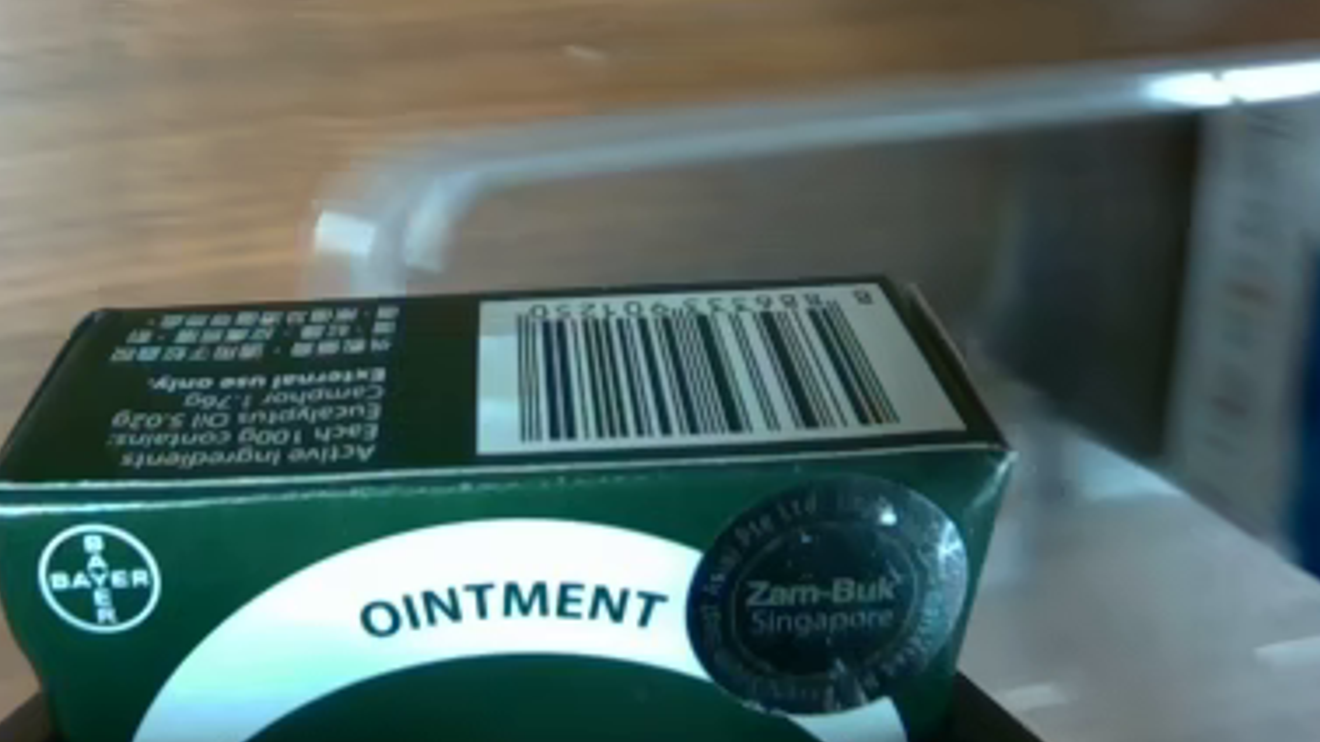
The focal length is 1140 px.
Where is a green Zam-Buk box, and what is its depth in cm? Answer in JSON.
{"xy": [491, 572], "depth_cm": 6.8}
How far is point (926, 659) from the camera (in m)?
0.07
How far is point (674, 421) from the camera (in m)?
0.07
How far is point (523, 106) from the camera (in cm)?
25.2
